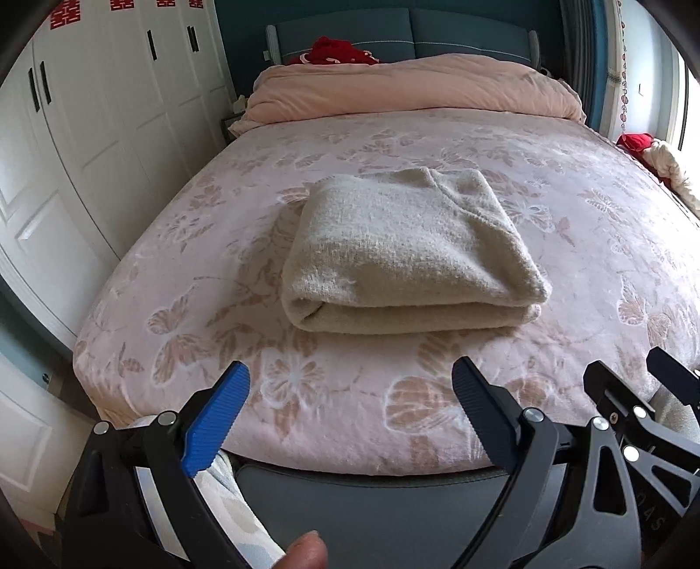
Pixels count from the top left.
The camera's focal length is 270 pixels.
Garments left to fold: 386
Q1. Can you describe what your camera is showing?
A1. A bedroom seen past black gripper jaws, with a cream fuzzy item folded on a pink patterned bed and white wardrobe doors on the left.

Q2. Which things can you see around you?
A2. bed, folded fuzzy cloth, duvet, wardrobe, curtain, gripper jaws

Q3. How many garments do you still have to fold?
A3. 386 garments

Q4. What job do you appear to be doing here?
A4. folding clothes on a bed

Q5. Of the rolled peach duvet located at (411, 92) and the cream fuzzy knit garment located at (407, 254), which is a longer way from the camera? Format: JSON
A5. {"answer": "rolled peach duvet"}

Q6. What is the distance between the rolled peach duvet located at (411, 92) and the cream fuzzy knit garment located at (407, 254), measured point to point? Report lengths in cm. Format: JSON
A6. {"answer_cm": 92.9}

